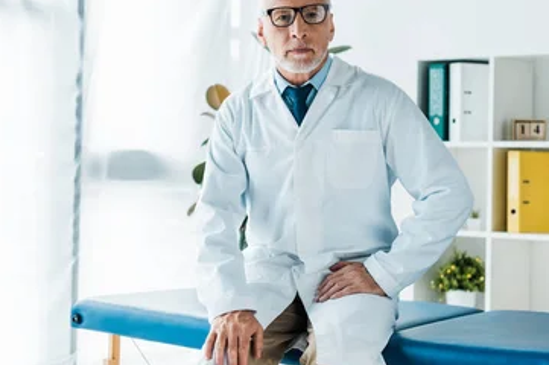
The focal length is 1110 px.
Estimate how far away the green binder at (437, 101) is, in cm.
370.3
